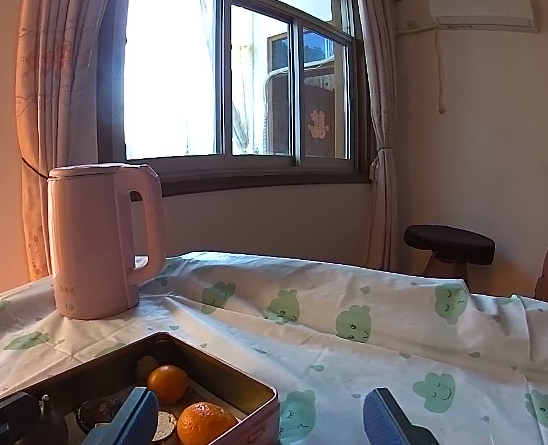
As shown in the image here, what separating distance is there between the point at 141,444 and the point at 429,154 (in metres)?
2.622

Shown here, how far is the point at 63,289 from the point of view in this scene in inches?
16.56

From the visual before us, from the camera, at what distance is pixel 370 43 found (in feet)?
6.832

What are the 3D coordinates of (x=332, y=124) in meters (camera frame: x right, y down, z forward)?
(0.388, -0.665, 2.232)

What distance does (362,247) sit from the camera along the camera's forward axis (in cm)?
239.7

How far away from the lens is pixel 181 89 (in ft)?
4.642

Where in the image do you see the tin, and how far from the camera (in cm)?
(250, 436), 18.9 cm

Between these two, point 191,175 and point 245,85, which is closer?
point 191,175

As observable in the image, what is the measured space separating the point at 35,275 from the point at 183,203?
2.141 feet

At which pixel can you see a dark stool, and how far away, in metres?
(449, 246), 1.806 metres

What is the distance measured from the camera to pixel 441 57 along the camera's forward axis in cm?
216.6

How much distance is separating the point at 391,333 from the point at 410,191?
7.593 ft

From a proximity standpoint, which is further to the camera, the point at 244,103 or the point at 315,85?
the point at 315,85

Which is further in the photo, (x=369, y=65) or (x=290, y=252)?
(x=369, y=65)

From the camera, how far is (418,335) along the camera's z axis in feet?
1.152

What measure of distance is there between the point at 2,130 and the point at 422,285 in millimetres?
1169

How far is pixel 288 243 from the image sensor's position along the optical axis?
6.044ft

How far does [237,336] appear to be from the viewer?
375mm

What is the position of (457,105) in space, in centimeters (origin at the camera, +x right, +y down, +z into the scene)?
(130.2, -91.7, 215.3)
